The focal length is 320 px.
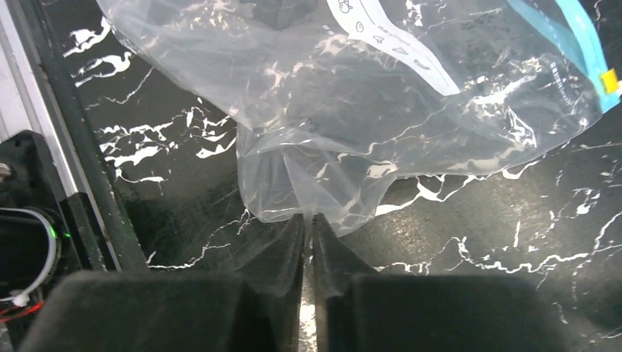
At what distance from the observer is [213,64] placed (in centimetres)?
25.4

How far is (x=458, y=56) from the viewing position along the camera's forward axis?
23.4 cm

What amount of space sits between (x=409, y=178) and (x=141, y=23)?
255 millimetres

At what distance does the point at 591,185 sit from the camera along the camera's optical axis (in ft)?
0.681

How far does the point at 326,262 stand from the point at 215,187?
6.76 inches

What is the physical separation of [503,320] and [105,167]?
0.960 ft

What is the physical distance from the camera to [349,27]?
0.802 feet

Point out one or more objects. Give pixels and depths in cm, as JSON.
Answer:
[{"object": "bag", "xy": [352, 95], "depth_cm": 23.7}, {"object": "zipper", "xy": [579, 37], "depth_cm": 21.6}]

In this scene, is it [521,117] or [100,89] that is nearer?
[521,117]

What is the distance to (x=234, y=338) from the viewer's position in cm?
3.2

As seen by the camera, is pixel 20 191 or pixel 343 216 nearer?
pixel 343 216

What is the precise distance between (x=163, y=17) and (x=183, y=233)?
0.183 meters

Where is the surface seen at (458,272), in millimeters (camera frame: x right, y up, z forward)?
(97, -61, 208)

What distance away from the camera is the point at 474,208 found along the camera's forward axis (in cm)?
21.4

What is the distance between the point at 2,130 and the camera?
0.910 ft

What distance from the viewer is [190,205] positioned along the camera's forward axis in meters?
0.240

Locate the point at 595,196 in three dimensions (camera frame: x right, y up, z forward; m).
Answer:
(0.186, -0.012, 0.206)

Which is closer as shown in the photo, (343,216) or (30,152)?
(343,216)
